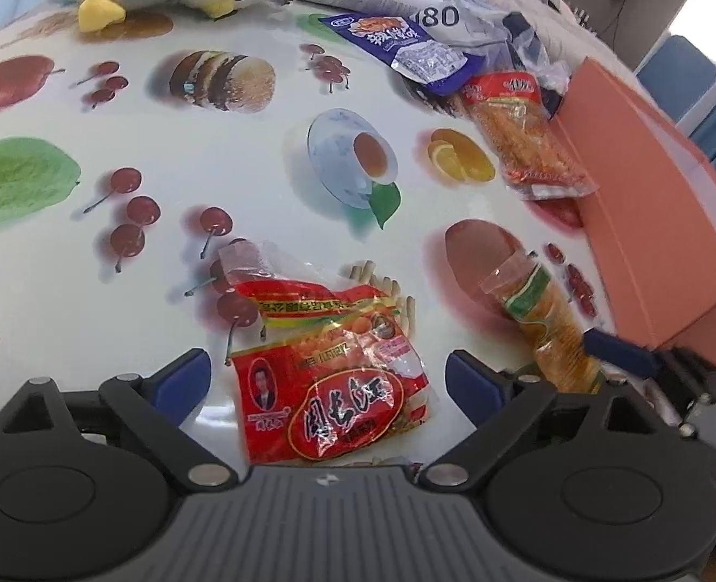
Report the depth value at the spot at pixel (x=129, y=94).
=> ~22.8 centimeters
How far away does the spot at pixel (x=349, y=168) sit from the point where this was shot?
=> ~26.3 centimeters
Now determine: the spot at pixel (x=412, y=534) or the spot at pixel (x=234, y=223), which is farther from the camera?
=> The spot at pixel (x=234, y=223)
What is the distance between the camera and the spot at pixel (x=179, y=16)?
=> ~30.6 centimeters
Which object, the spot at pixel (x=345, y=81) or the spot at pixel (x=539, y=454), has more distance to the camera?
=> The spot at pixel (x=345, y=81)
Now find how far the spot at pixel (x=349, y=168) is from the spot at pixel (x=539, y=454).
=> ~23.2 centimeters
Distance from the spot at pixel (x=179, y=16) to the spot at pixel (x=129, y=94)?
=> ~15.7 centimeters
Checking: how far is the spot at pixel (x=345, y=81) from the spot at pixel (x=234, y=223)?
=> ~20.4 centimeters
